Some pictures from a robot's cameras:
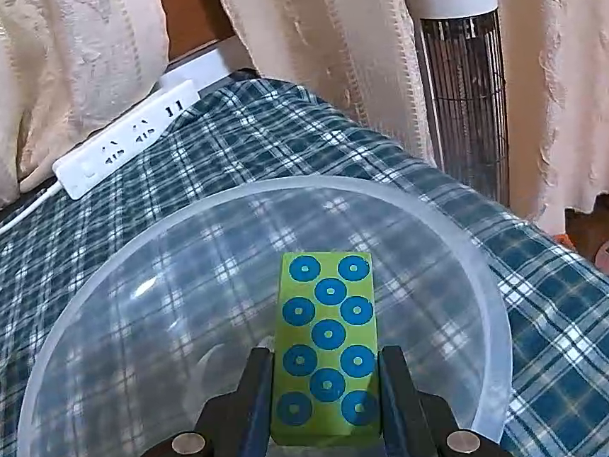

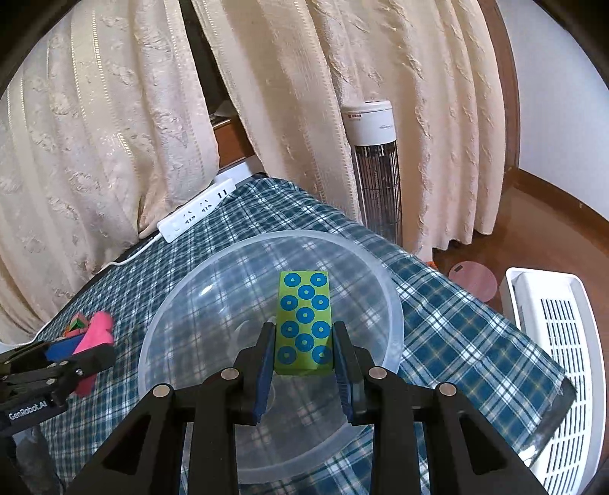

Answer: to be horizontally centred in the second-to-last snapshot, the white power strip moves right.
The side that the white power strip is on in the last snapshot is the left.
